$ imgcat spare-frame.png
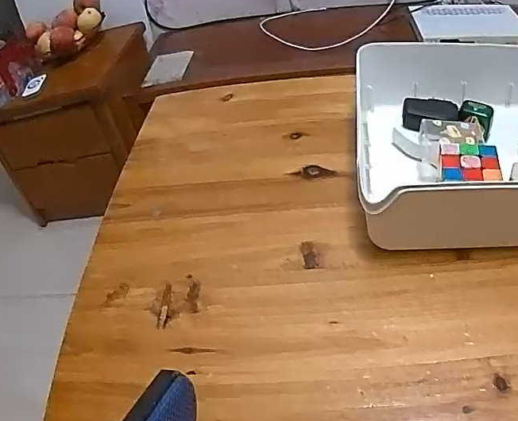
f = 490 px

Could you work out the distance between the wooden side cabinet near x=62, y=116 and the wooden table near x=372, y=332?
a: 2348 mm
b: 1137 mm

b

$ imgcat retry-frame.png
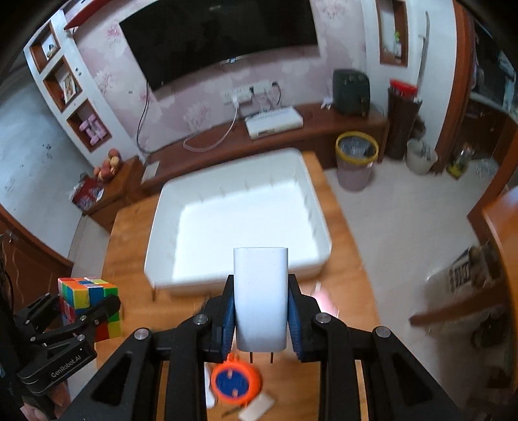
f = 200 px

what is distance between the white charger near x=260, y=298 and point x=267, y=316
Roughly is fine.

10 mm

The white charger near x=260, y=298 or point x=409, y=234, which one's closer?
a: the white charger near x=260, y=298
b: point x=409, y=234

a

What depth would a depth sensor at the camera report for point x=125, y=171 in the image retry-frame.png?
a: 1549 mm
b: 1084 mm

b

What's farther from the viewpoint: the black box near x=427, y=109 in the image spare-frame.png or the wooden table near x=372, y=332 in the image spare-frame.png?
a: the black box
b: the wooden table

a

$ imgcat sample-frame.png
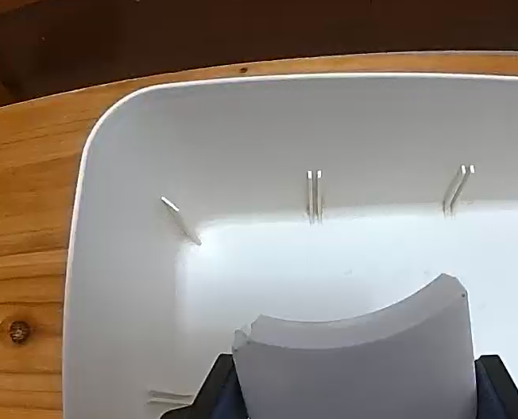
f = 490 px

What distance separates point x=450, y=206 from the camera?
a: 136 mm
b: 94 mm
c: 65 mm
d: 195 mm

d

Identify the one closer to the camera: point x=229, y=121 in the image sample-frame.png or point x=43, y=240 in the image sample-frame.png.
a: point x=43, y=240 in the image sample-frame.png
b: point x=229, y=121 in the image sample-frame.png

b

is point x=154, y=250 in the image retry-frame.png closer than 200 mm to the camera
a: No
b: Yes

a

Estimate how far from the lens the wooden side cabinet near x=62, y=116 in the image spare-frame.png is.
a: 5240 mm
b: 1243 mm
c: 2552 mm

b

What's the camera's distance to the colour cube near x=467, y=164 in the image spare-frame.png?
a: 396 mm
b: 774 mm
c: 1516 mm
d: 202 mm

a

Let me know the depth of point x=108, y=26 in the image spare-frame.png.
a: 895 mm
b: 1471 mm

b

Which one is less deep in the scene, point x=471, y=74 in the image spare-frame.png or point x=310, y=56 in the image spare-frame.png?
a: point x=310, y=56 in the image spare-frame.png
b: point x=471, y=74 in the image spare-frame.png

b

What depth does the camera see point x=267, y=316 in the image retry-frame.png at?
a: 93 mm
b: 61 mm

a

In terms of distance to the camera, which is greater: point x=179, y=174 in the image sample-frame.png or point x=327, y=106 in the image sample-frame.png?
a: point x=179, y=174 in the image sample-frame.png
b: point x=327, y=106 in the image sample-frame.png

a

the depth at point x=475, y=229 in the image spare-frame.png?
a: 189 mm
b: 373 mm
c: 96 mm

b

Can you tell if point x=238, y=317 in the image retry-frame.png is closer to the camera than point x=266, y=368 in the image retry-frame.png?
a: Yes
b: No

a

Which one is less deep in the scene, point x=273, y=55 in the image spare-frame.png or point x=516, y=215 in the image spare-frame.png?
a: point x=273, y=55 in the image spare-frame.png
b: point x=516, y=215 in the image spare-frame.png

b

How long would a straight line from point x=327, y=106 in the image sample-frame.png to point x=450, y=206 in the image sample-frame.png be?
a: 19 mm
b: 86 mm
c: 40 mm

b

